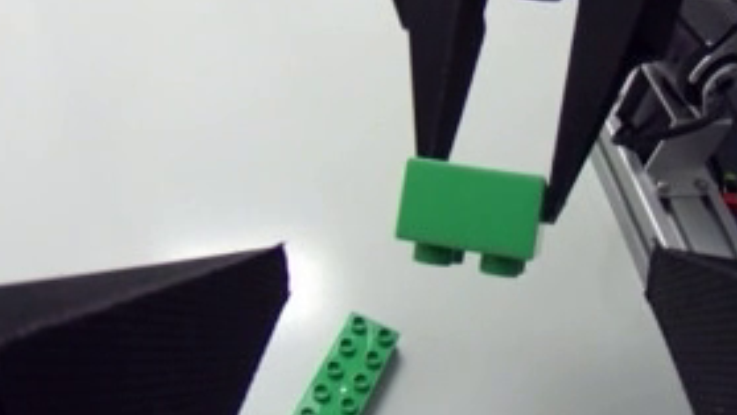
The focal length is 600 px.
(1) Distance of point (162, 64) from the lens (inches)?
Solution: around 18.9 inches
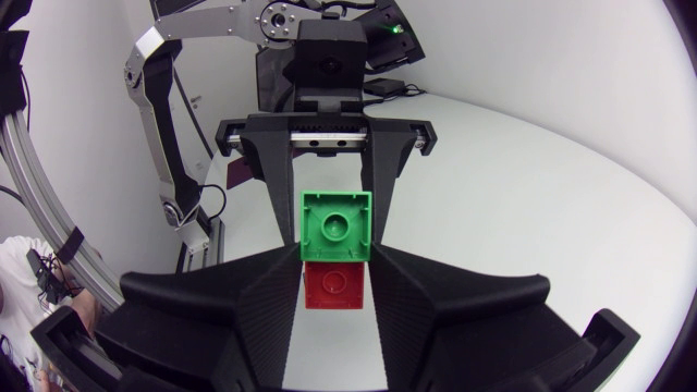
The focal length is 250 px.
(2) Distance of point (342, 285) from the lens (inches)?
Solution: around 4.4 inches
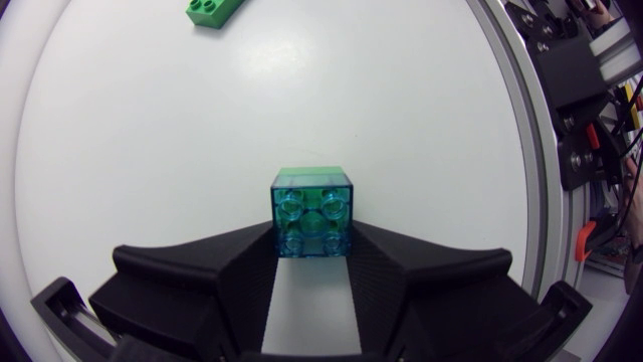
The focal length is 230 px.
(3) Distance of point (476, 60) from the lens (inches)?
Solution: around 5.3 inches
